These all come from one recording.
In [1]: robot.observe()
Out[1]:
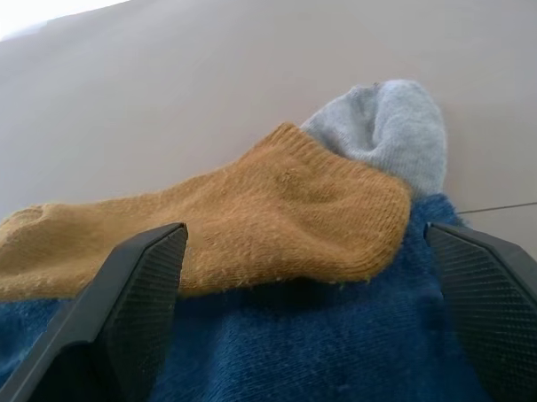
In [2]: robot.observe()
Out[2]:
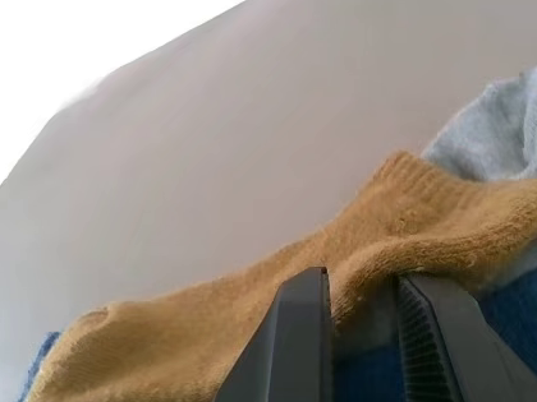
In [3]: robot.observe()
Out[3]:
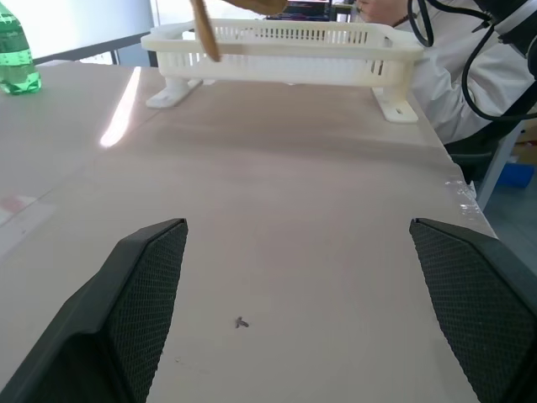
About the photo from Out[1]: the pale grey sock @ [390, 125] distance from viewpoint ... 5.7 inches
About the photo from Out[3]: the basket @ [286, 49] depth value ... 15.0 inches
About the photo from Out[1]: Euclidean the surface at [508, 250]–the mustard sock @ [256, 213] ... 2.9 inches
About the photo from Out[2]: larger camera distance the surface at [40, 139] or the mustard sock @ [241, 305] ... the surface at [40, 139]
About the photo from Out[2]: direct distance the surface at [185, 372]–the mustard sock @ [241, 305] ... 1.3 inches
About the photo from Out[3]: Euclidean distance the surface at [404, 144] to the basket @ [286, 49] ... 7.0 inches
